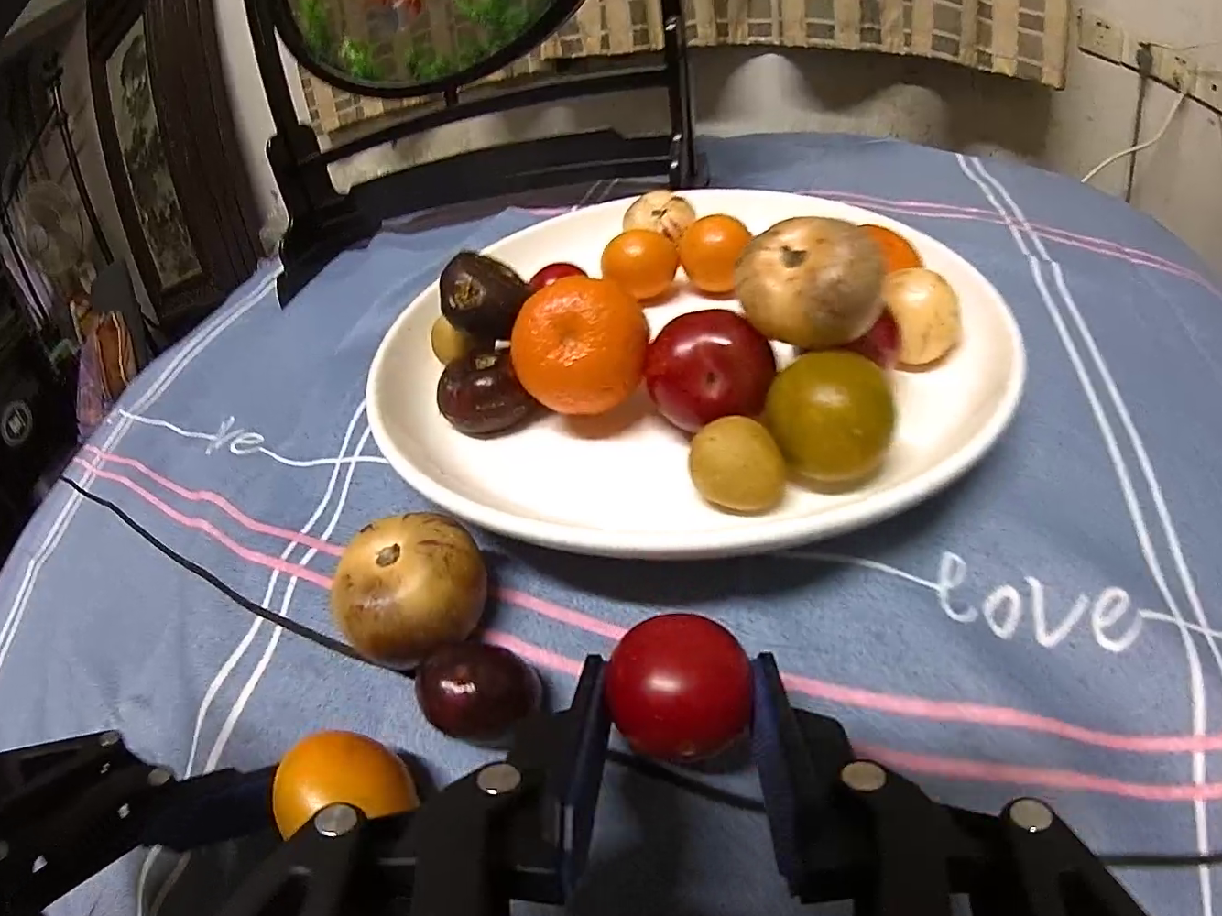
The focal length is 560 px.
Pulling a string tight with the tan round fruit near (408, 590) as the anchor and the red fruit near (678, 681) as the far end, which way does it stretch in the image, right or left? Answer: right
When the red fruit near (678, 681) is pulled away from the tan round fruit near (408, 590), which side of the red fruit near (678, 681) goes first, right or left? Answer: right
